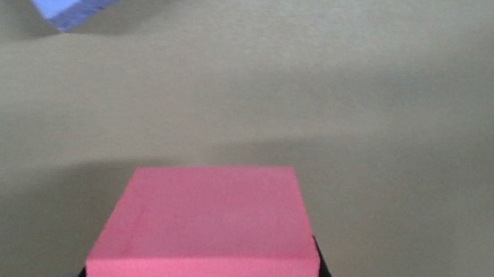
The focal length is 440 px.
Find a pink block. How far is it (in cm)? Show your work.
Location: (204, 259)
Edge pixels: (86, 267), (318, 267)
Size in the image = 318 - 86 = 232 px
True size: about 5.9 cm
Depth = focal length * true size / size in the image = 440 * 5.9 / 232 = 11.2 cm
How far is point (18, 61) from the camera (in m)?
0.235
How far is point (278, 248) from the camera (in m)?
0.116
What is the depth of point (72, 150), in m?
0.246
